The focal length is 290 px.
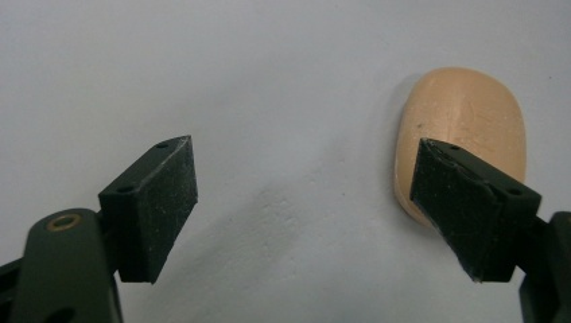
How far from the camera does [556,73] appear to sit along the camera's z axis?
191 millimetres

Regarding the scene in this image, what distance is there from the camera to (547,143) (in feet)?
0.547

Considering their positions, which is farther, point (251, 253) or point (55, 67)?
point (55, 67)

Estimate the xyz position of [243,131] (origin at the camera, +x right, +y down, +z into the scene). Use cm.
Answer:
(-2.3, -1.6, 15.6)

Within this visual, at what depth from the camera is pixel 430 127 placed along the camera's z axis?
0.136 metres

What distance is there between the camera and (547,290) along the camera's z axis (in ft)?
0.203

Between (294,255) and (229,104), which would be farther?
(229,104)

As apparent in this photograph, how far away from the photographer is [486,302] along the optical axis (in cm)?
12.7

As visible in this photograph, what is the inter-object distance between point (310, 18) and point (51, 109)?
163 mm

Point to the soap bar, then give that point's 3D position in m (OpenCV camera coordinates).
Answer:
(463, 128), at (0.082, -0.015, 0.133)

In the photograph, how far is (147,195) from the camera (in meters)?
0.072

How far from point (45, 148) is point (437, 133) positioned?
189 mm

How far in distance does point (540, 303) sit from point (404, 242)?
74 millimetres

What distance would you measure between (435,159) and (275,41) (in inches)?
5.25

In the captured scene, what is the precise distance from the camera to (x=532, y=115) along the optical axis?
17.5 cm

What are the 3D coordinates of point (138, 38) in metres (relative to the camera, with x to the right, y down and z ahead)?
(-0.091, -0.076, 0.180)

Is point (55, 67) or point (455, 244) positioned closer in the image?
point (455, 244)

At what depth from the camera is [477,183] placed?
0.245ft
